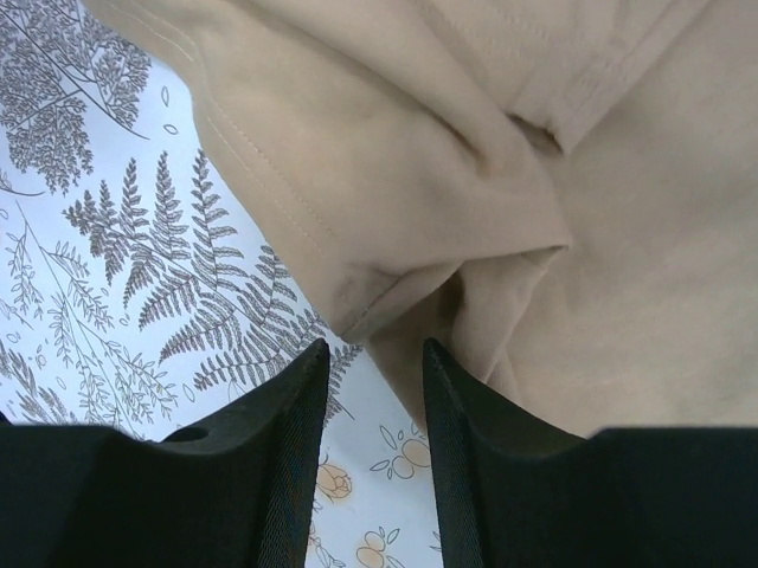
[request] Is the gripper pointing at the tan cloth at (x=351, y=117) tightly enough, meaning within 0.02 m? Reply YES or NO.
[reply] NO
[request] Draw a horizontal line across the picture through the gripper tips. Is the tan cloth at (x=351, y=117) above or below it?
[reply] above
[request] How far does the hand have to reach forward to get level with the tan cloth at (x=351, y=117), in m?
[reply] approx. 0.044 m
